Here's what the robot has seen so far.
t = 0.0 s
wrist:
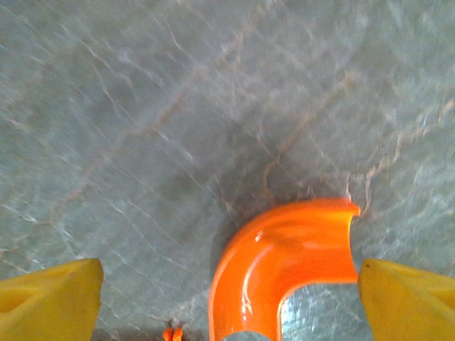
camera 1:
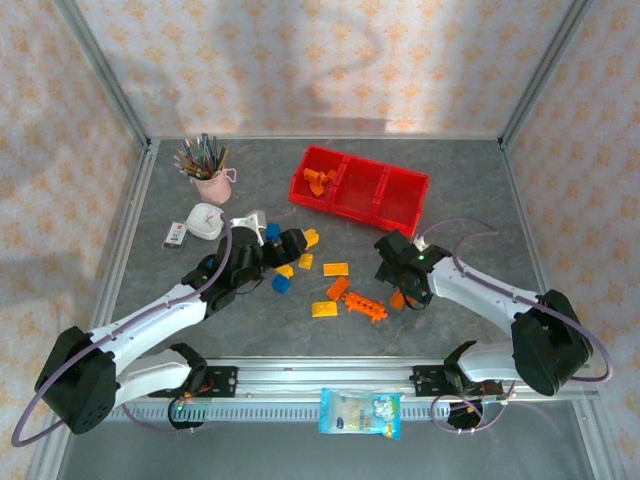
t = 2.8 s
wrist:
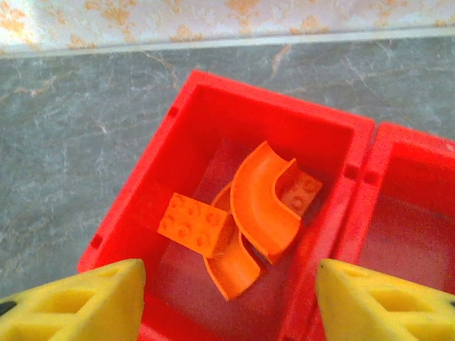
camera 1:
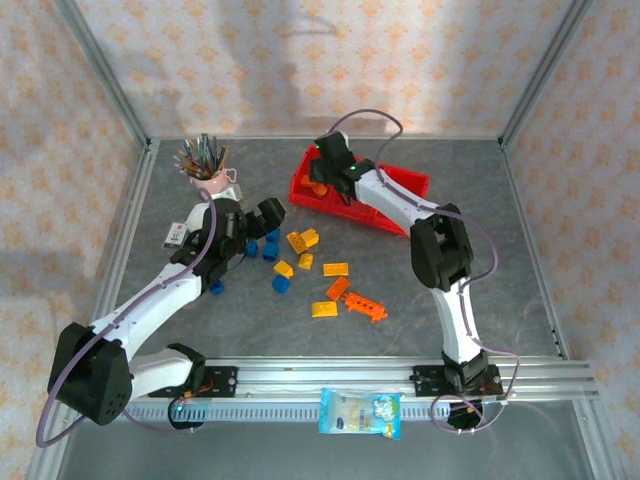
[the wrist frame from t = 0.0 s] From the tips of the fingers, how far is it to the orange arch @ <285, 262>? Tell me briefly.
About 0.038 metres straight-line.

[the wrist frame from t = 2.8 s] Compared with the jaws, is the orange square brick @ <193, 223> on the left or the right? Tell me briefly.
My answer: left.

